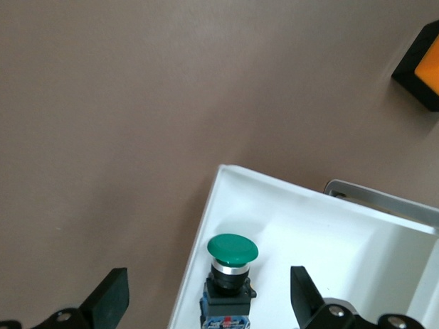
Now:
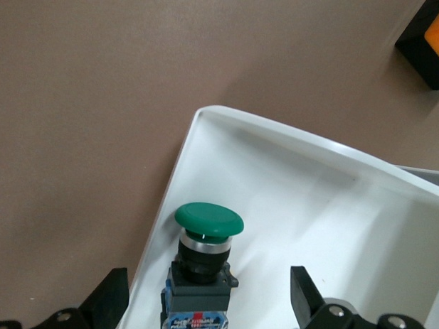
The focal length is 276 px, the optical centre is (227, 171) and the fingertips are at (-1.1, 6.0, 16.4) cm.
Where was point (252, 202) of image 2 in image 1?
[265, 231]
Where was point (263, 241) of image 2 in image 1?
[277, 259]
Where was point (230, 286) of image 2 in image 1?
[250, 297]
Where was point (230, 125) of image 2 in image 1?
[246, 177]
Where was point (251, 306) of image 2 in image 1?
[269, 310]
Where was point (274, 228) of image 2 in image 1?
[284, 250]
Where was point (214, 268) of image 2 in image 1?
[238, 284]
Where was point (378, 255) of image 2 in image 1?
[373, 268]
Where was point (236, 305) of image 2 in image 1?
[257, 309]
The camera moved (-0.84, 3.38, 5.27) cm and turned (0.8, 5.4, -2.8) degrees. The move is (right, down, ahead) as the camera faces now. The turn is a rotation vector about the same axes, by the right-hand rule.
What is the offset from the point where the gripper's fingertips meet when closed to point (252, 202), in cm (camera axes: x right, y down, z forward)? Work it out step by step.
Same point in image 1: (265, 231)
Lens distortion: small
With the camera's turn undone = (265, 231) rotated by (-0.8, -5.4, 2.8) degrees = (236, 236)
Disparity in y = 236 - 202 = 34 px
Pixels from centre = 236 - 171 = 65 px
Depth = (focal length * move down - pixels from centre * move ahead) / disparity = (276 * 3.38 - 65 * 5.27) / 34 = (932.88 - 342.55) / 34 = 590.33 / 34 = 17.4 cm
Right of the camera = (x - centre x) * depth / focal length = (252 - 227) * 17.4 / 276 = 1.6 cm
Down from the camera = (y - centre y) * depth / focal length = (202 - 171) * 17.4 / 276 = 2.0 cm
From the fingertips = (right, down, depth) - fingertips = (1.6, 2.0, 17.4) - (-1.1, 6.0, 16.4) = (2.7, -4.0, 1.0) cm
Between the fingers? no
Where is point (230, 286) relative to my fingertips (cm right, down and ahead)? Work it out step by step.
Same point in image 1: (250, 297)
Lens distortion: small
With the camera's turn undone = (250, 297) rotated by (-0.8, -5.4, 2.8) degrees = (218, 302)
Disparity in y = 302 - 286 = 16 px
Pixels from centre = 302 - 171 = 131 px
Depth = (focal length * move down - pixels from centre * move ahead) / disparity = (276 * 3.38 - 131 * 5.27) / 16 = (932.88 - 690.37) / 16 = 242.51 / 16 = 15.2 cm
Right of the camera = (x - centre x) * depth / focal length = (230 - 227) * 15.2 / 276 = 0.2 cm
Down from the camera = (y - centre y) * depth / focal length = (286 - 171) * 15.2 / 276 = 6.3 cm
From the fingertips = (right, down, depth) - fingertips = (0.2, 6.3, 15.2) - (-1.1, 6.0, 16.4) = (1.3, 0.3, -1.2) cm
Between the fingers? yes
